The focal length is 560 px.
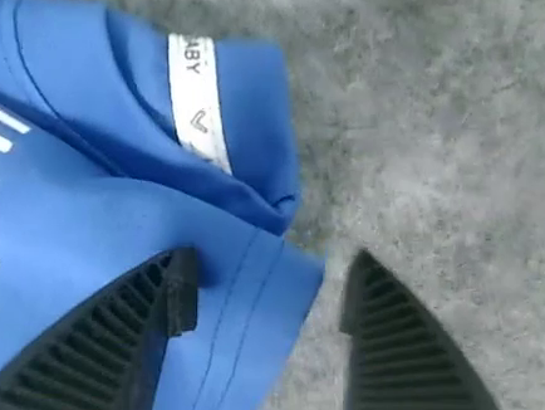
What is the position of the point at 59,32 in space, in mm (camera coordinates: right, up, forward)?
(-48, 39, 123)

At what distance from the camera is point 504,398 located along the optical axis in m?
0.195

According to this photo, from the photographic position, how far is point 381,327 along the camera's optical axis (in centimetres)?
10.6

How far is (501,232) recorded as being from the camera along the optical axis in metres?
0.171

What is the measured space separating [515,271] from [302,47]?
0.093 meters

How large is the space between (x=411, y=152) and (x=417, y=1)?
0.040 metres

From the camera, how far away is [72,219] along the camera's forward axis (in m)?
0.131

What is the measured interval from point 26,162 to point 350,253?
95mm

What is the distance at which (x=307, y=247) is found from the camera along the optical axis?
0.558 ft

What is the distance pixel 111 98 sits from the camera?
12.8 centimetres

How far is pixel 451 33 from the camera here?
0.148 metres

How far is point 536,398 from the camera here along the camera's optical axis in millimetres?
196

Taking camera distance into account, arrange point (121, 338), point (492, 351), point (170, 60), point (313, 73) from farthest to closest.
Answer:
point (492, 351)
point (313, 73)
point (170, 60)
point (121, 338)

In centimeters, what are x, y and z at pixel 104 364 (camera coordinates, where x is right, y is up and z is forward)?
(-2.8, -2.6, 9.4)

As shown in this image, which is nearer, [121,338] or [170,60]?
[121,338]

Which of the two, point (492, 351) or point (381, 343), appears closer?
point (381, 343)

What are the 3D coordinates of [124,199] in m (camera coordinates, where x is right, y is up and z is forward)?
(-0.034, 0.001, 0.130)

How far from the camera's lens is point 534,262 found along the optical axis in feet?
0.576

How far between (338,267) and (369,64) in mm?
61

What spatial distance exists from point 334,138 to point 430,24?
1.50 inches

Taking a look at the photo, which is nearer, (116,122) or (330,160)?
(116,122)

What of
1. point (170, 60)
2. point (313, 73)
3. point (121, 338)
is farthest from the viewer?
point (313, 73)
